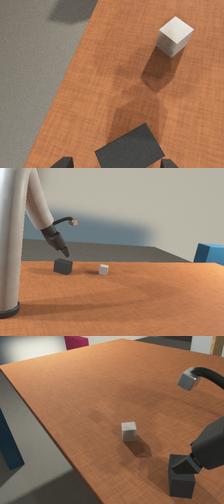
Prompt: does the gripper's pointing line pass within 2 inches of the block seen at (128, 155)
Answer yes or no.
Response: yes

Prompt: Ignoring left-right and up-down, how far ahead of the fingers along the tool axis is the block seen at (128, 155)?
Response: Something like 1.1 inches.

